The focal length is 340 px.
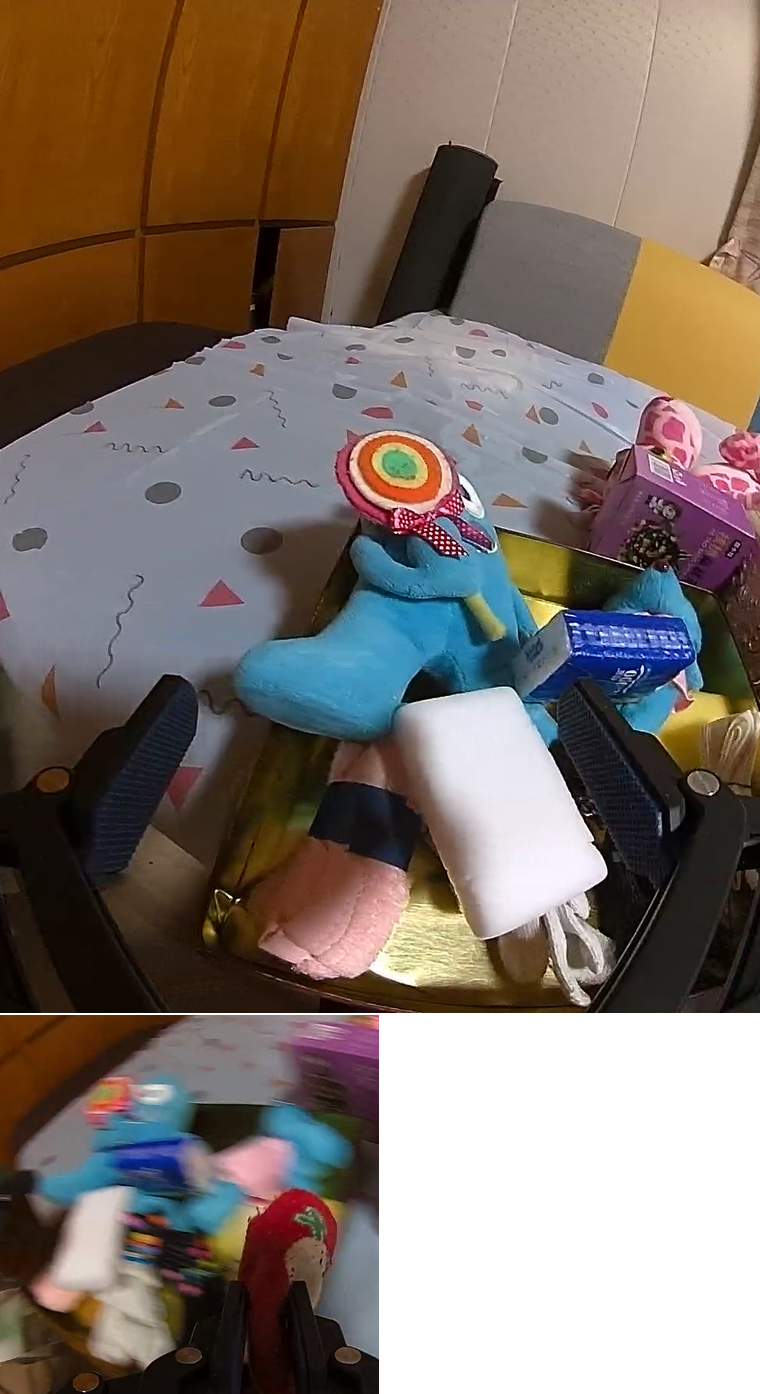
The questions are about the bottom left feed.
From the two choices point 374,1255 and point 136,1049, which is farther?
point 136,1049

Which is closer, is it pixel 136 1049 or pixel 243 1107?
pixel 243 1107

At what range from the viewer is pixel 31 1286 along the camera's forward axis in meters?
0.314

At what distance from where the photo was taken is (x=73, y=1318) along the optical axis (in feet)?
1.023

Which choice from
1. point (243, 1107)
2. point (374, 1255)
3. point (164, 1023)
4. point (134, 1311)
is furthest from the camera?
point (164, 1023)

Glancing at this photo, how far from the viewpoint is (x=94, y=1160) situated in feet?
1.107

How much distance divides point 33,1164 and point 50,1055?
0.503 metres

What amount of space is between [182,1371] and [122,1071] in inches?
29.60

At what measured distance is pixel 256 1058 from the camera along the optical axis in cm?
50.3

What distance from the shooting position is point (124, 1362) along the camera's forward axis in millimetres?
243

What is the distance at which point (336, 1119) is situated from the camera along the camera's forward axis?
27.2 centimetres

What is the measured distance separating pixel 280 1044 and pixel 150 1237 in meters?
0.420

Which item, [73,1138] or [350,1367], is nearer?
[350,1367]

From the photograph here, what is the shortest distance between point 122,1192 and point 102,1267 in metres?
0.076

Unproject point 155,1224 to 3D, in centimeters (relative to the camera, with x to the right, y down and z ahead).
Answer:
(-2.7, 1.6, 26.7)

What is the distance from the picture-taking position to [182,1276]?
0.251m

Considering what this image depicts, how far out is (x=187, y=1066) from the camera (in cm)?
58.5

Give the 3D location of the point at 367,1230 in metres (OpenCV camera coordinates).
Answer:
(0.145, 0.022, 0.248)

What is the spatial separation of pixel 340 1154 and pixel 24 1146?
27.20 inches

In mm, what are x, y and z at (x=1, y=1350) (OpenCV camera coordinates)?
(-539, 384, 754)

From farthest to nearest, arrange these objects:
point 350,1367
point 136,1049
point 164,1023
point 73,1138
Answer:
1. point 164,1023
2. point 136,1049
3. point 73,1138
4. point 350,1367

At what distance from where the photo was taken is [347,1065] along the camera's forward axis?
257 millimetres

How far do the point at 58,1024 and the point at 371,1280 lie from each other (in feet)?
3.492
